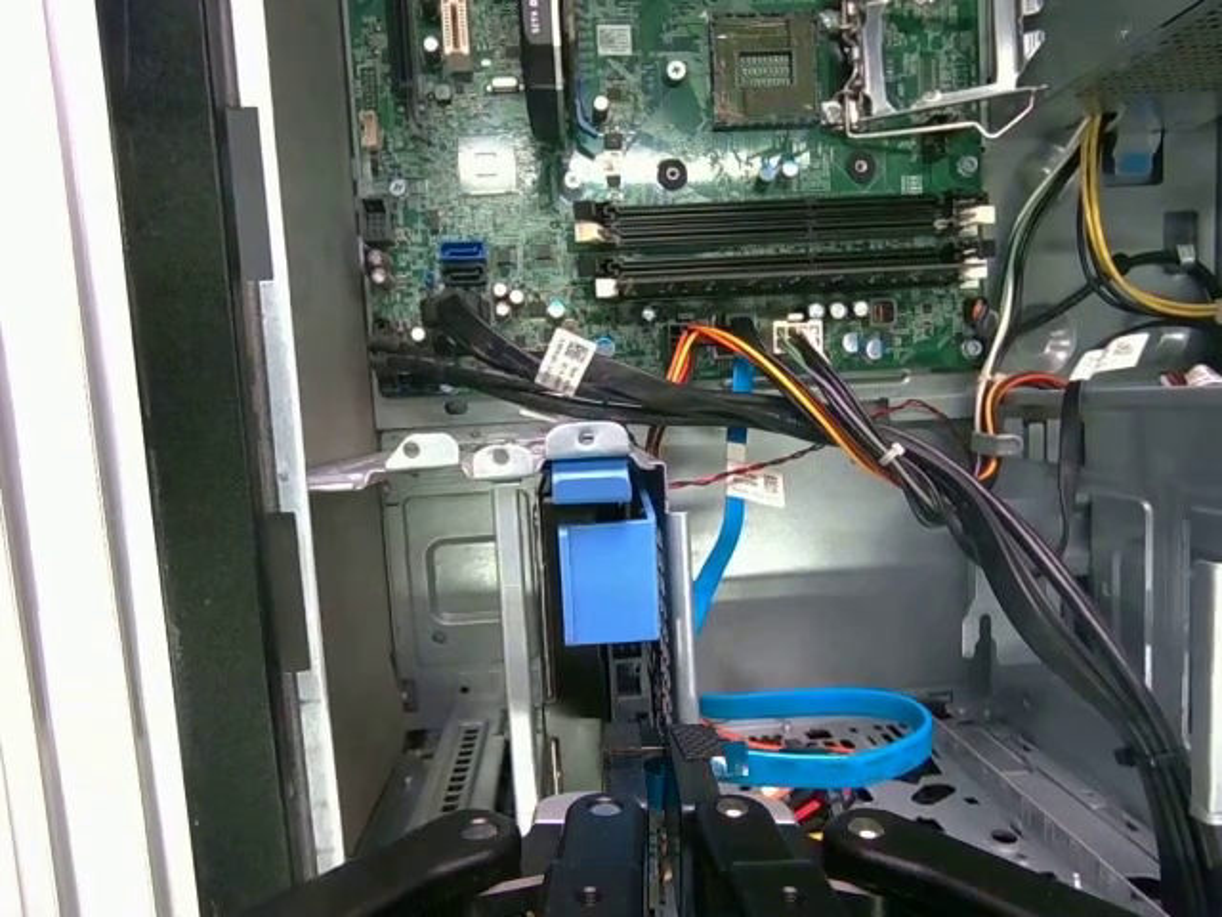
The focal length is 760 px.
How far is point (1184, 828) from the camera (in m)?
0.194
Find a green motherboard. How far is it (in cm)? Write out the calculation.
Position in the image: (697, 104)
Endpoints: (358, 186), (980, 186)
Size in pixels = 980 - 358 = 622 px
Real size ~ 24.4 cm
Distance = focal length * real size / size in pixels = 760 * 24.4 / 622 = 29.8 cm
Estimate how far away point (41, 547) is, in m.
0.312
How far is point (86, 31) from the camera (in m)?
0.132
